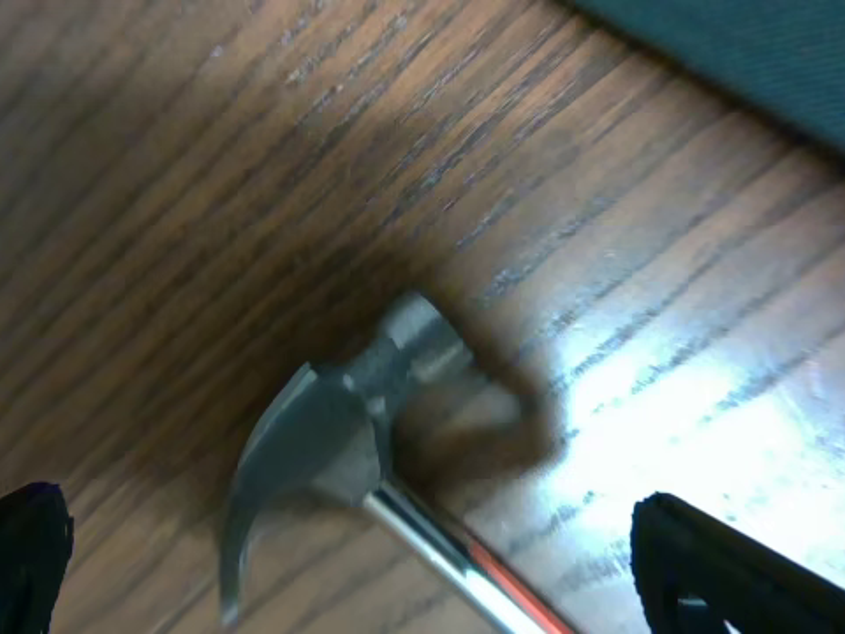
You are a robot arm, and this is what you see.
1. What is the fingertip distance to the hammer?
1.3 cm
